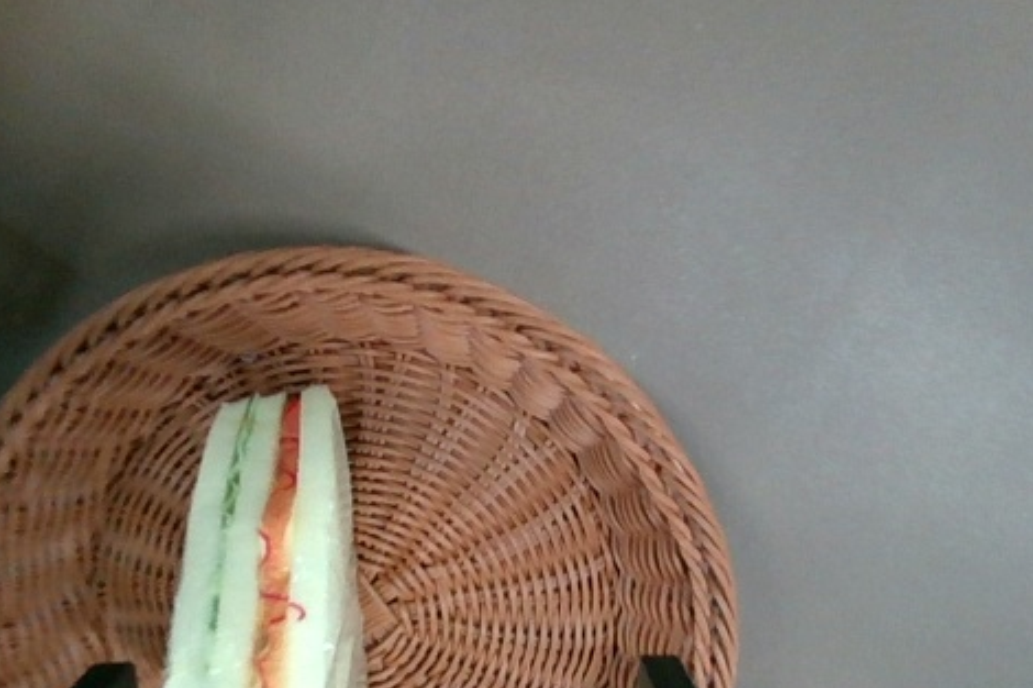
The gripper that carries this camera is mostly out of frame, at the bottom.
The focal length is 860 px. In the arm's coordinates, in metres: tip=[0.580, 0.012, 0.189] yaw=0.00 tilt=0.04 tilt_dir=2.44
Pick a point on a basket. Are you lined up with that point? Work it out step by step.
Basket: at (521, 493)
Where the gripper would land: (483, 462)
Offset right in the picture ~ 0.015 m
Offset up in the picture ~ -0.013 m
Picture right, in the arm's axes = (cos(yaw), sin(yaw)) = (cos(0.00), sin(0.00)) = (1.000, 0.000)
Picture up, in the arm's axes = (-sin(yaw), cos(yaw)) = (0.000, 1.000)
Move = offset right * picture right + offset up * picture up = 0.015 * (1.000, 0.000) + (-0.013) * (0.000, 1.000) = (0.015, -0.013) m
Goal = tip + move = (0.580, 0.012) + (0.015, -0.013) = (0.595, -0.001) m
Distance to move = sqrt(0.015**2 + (-0.013)**2) = 0.01985 m
Lined up (within 0.02 m)? 0.01985 < 0.02, so yes
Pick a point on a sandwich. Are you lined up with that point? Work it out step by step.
Sandwich: at (262, 627)
Where the gripper would land: (483, 462)
Offset right in the picture ~ -0.066 m
Offset up in the picture ~ -0.035 m
Picture right, in the arm's axes = (cos(yaw), sin(yaw)) = (cos(0.00), sin(0.00)) = (1.000, 0.000)
Picture up, in the arm's axes = (-sin(yaw), cos(yaw)) = (0.000, 1.000)
Move = offset right * picture right + offset up * picture up = -0.066 * (1.000, 0.000) + (-0.035) * (0.000, 1.000) = (-0.066, -0.035) m
Goal = tip + move = (0.580, 0.012) + (-0.066, -0.035) = (0.514, -0.023) m
Distance to move = sqrt((-0.066)**2 + (-0.035)**2) = 0.075 m
Lined up (within 0.02 m)? 0.075 >= 0.02, so no
